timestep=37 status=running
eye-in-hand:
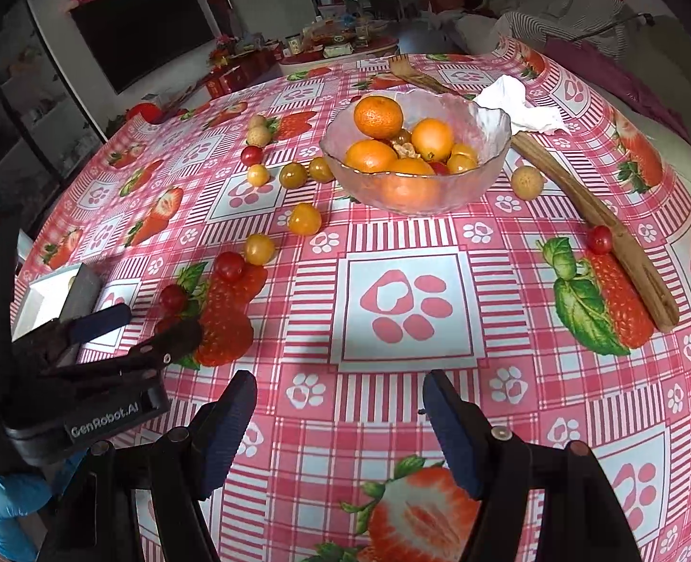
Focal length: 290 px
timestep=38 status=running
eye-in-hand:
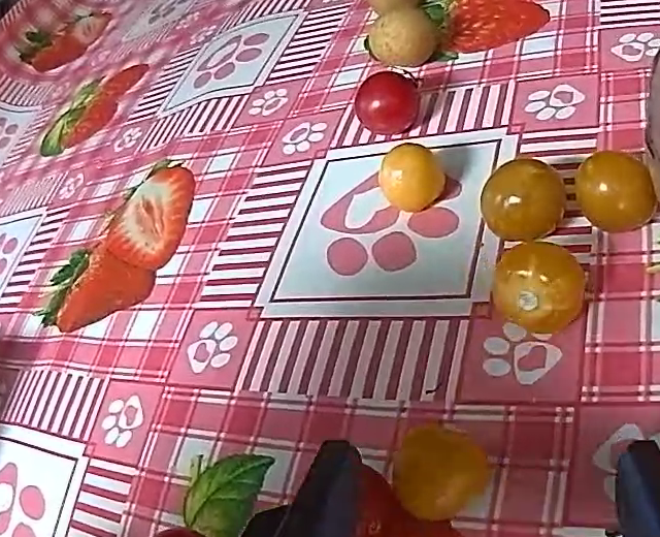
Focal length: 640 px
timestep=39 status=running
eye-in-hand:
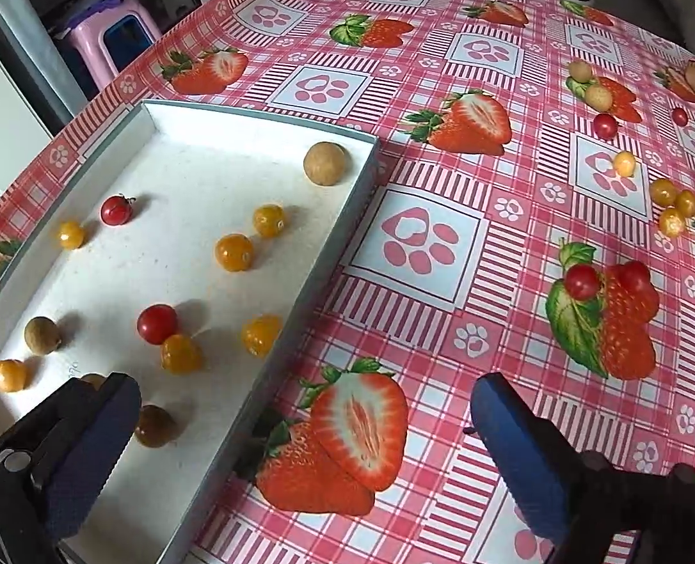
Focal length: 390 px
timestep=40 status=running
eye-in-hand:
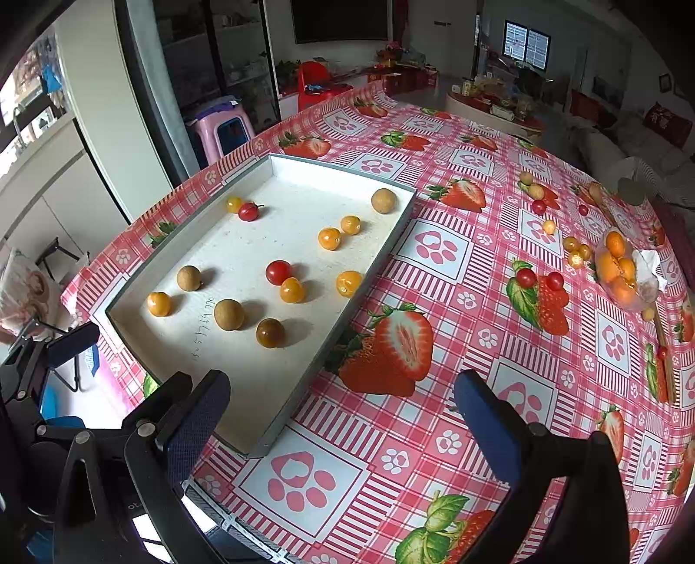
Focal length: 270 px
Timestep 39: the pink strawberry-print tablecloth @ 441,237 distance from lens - 233 mm
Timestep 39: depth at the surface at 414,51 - 336 mm
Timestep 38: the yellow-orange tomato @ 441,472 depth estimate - 122 mm
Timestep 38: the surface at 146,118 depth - 334 mm
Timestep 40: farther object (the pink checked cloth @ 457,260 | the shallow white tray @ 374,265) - the pink checked cloth
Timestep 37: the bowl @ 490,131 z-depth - 176 mm
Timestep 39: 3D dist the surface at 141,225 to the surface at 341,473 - 211 mm
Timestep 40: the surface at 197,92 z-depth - 1089 mm
